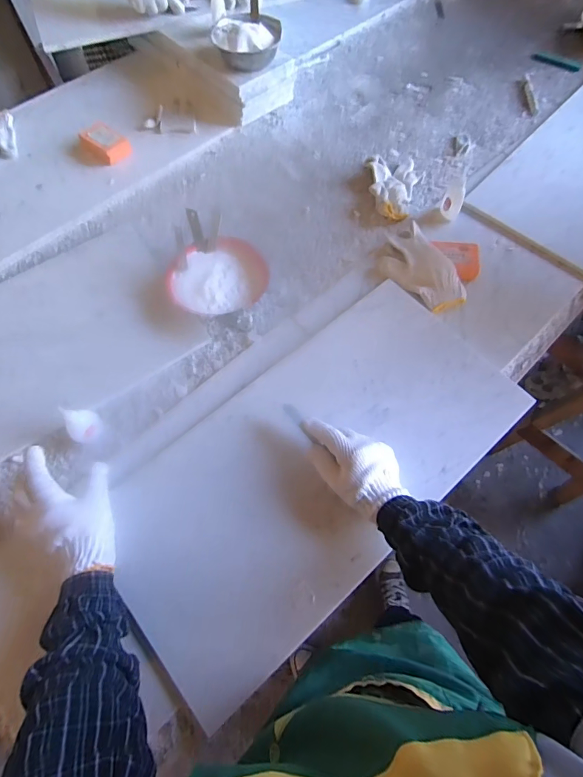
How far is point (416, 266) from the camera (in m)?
0.681
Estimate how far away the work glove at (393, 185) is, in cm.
80.6
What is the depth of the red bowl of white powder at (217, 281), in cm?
68.9
